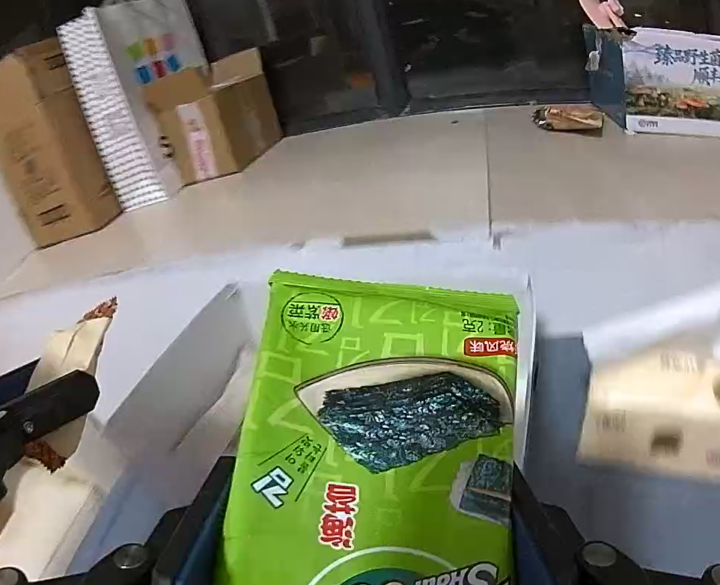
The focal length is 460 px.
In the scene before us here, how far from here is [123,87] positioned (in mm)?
666

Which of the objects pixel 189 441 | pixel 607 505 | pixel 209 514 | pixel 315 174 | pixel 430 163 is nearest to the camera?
pixel 209 514

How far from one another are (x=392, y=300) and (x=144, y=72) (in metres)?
0.843

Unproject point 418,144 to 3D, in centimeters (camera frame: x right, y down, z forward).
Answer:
(8.5, -22.2, 66.0)

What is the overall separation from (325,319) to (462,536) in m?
0.059

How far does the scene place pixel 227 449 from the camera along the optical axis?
0.350 metres

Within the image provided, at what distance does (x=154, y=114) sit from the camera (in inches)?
28.93

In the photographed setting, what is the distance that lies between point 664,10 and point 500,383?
943mm

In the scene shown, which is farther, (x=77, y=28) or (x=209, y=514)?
(x=77, y=28)

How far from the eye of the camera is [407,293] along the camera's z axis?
11.5cm

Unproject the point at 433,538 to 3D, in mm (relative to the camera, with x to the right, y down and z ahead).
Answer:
(15, 50, 83)

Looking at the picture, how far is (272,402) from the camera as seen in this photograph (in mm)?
100

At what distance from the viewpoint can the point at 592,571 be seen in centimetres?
6.3

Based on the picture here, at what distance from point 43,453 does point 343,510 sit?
0.156m

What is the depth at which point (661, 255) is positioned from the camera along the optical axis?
35.7 centimetres

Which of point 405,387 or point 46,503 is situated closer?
point 405,387

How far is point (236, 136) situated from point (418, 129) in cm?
31.7

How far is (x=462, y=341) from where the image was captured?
0.353 ft

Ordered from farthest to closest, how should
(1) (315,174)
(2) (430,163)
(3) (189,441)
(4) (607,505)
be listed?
1. (1) (315,174)
2. (2) (430,163)
3. (3) (189,441)
4. (4) (607,505)

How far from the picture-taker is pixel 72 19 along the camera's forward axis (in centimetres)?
84.2

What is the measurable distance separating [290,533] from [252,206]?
55.1cm

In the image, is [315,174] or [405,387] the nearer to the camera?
[405,387]

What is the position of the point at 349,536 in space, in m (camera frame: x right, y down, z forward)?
(-0.002, 0.049, 0.084)
